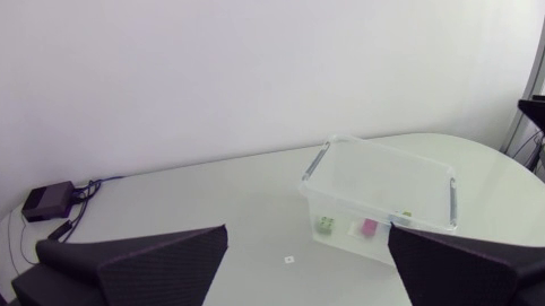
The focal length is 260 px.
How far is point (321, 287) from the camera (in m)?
0.462
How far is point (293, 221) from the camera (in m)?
0.589
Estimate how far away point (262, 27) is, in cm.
56.7
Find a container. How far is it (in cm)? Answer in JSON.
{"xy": [374, 186], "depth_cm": 58.4}
